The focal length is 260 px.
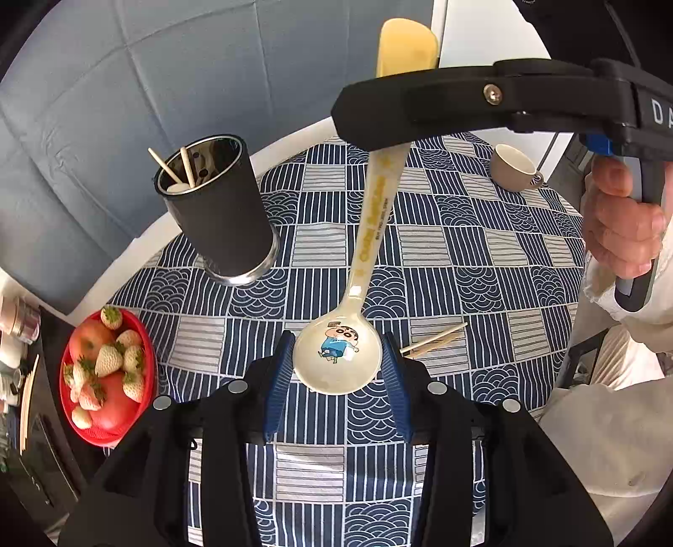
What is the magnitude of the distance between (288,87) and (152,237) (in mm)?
375

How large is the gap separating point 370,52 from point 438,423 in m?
0.68

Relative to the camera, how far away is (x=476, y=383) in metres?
0.26

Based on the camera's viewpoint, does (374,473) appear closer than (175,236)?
Yes

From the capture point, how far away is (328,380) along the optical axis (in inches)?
4.59

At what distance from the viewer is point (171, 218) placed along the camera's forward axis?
395 mm

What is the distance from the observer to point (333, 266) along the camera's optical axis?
33.9 centimetres

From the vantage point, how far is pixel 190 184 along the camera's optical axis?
24.0 centimetres

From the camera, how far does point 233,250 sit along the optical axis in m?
0.28

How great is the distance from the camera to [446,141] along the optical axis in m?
0.50

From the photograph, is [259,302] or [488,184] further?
[488,184]

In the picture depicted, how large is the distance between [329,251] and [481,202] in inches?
11.68

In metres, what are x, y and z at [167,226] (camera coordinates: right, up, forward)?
(-0.302, 0.084, 0.390)

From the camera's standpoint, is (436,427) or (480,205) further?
(480,205)

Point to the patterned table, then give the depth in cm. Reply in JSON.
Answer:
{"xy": [442, 261], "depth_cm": 34.2}

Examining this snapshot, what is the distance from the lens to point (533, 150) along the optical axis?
0.60 meters

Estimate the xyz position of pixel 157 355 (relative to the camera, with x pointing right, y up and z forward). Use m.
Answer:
(-0.231, -0.106, 0.267)

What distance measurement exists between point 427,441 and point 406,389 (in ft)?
0.07

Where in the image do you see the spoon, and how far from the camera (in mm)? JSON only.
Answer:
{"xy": [337, 358], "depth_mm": 119}
